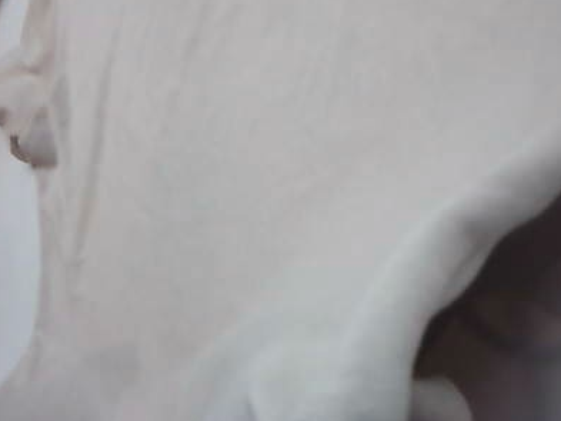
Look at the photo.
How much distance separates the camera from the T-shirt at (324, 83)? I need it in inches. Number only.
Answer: 10.1
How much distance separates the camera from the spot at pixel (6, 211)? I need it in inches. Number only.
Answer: 27.5
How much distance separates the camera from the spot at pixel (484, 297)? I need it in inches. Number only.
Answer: 7.2
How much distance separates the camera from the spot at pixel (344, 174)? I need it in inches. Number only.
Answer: 9.5
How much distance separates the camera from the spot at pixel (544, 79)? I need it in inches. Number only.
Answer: 6.6
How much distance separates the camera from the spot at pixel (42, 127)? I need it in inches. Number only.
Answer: 22.4
